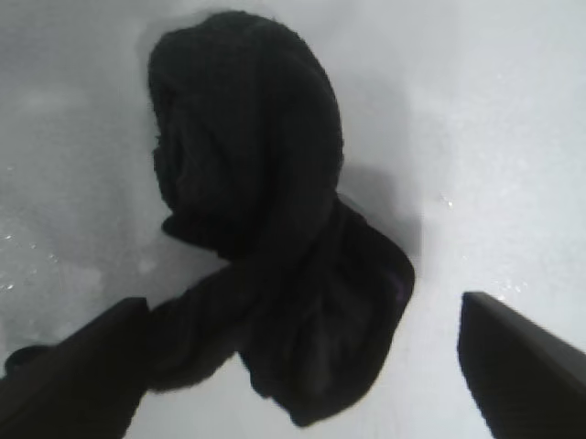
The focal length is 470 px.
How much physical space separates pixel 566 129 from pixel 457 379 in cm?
8.8

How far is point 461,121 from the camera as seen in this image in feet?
0.469

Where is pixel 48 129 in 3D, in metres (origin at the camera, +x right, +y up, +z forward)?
(-0.075, 0.024, 0.144)

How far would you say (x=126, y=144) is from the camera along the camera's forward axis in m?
0.145

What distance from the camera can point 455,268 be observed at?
0.154 metres

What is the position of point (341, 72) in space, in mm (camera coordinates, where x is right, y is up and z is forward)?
(14, 41, 140)

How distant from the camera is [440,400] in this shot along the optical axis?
0.161m

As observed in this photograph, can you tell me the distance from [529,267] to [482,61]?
2.64 inches

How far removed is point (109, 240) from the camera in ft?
0.498

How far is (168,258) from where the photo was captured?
0.499 feet

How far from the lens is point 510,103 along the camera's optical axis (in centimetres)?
14.2

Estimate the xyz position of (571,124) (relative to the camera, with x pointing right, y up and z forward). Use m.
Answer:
(0.083, 0.026, 0.143)

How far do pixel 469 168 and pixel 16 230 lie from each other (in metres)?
0.144

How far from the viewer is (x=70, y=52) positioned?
13.9cm

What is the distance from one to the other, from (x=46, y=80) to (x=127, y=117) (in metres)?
0.025

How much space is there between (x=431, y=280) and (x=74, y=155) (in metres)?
0.120

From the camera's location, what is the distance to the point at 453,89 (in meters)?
0.141
